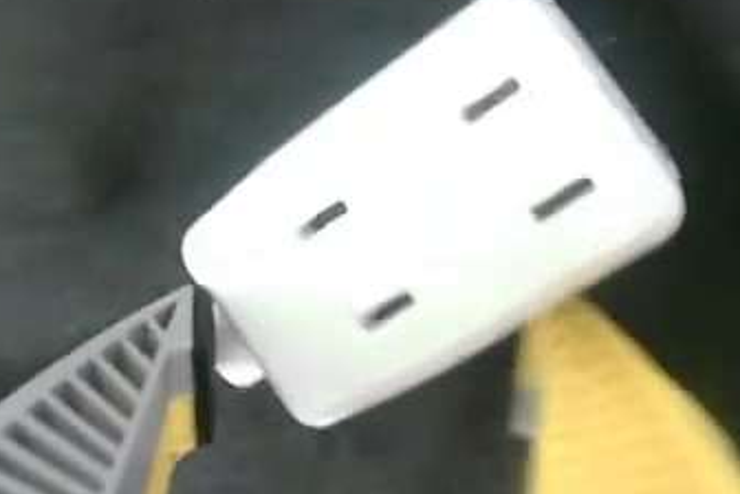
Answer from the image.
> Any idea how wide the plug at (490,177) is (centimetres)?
Best guess: 3.1 centimetres.
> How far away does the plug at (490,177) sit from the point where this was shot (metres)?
Looks like 0.107 metres.
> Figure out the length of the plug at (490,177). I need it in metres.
It's 0.050 metres long.
